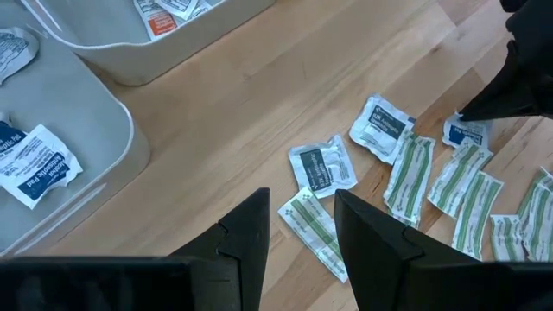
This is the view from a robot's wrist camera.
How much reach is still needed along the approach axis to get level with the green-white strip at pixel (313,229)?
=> 11.3 centimeters
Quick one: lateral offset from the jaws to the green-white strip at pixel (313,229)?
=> Right: 2.0 centimeters
